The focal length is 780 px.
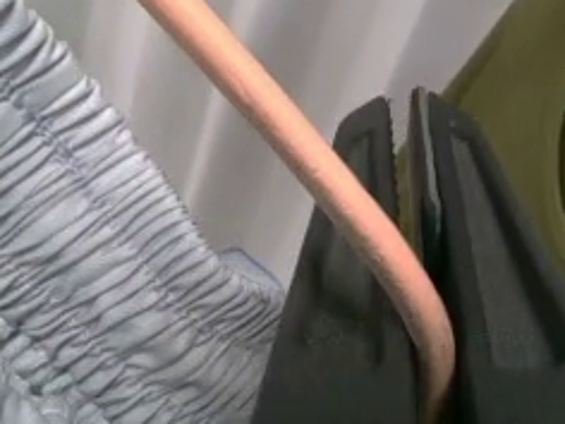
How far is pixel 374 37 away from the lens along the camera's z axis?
1.162 meters

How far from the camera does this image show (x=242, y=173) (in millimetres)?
1423

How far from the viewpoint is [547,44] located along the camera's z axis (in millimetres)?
494

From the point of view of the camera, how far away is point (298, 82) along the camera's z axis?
4.138ft

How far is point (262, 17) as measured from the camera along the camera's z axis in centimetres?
120.6
